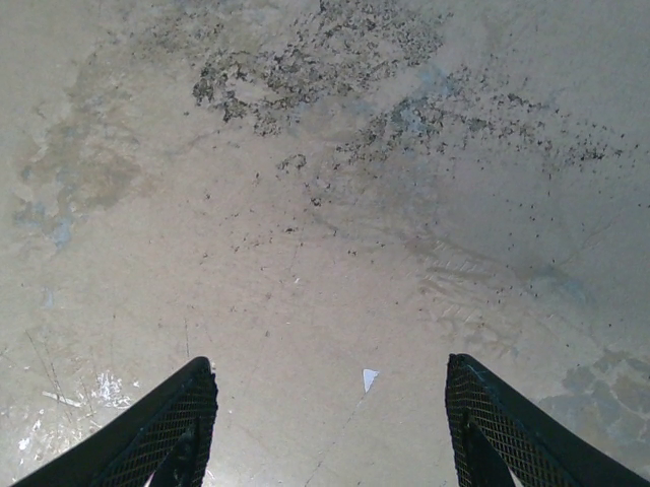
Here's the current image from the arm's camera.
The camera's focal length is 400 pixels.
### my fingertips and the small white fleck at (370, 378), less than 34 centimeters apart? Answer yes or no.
Yes

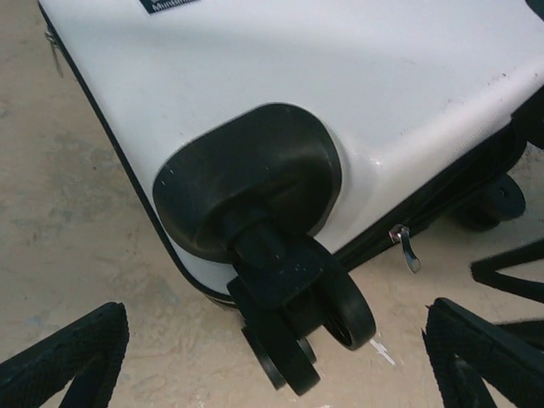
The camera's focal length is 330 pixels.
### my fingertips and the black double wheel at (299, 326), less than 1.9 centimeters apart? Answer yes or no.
No

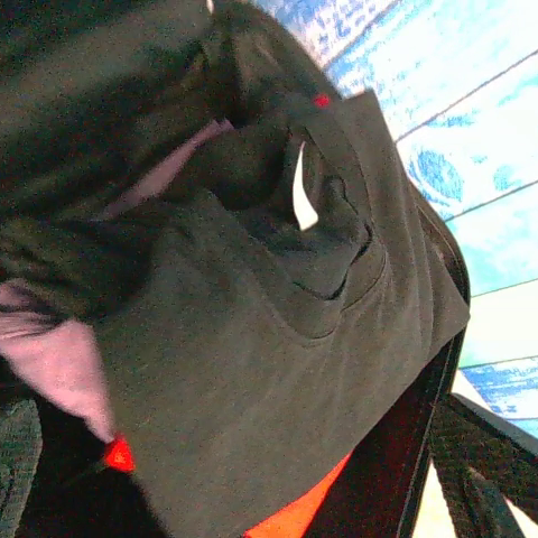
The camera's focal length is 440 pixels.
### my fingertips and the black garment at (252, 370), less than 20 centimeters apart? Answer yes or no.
Yes

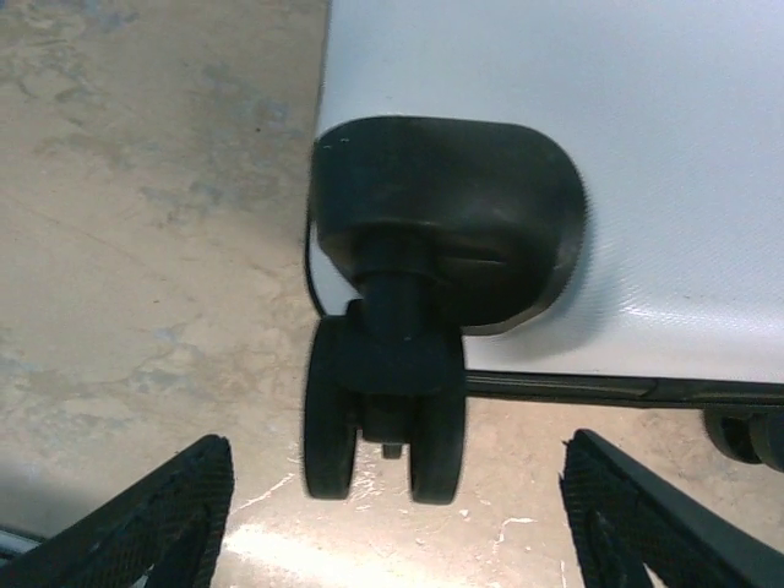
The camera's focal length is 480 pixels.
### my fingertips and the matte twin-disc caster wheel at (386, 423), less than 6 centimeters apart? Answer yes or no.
Yes

